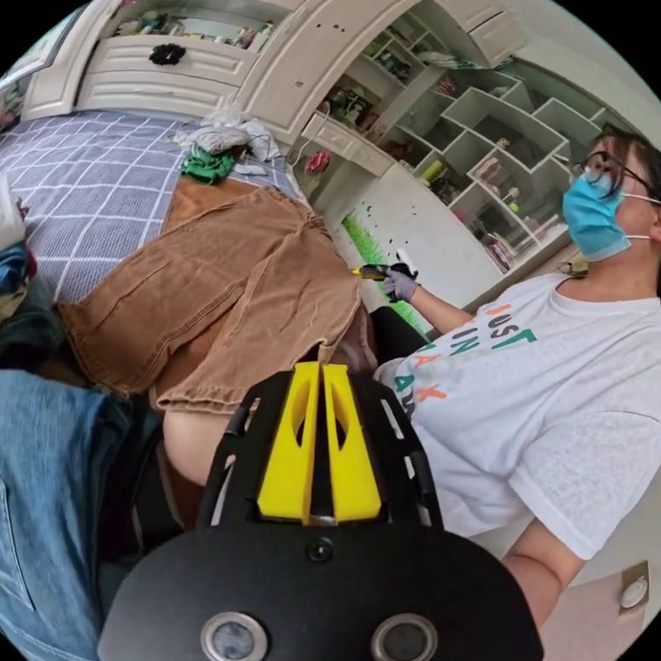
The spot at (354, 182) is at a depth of 10 ft.
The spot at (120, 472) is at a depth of 1 ft.
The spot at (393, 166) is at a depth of 8 ft.
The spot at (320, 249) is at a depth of 4 ft.
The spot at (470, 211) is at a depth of 7 ft.
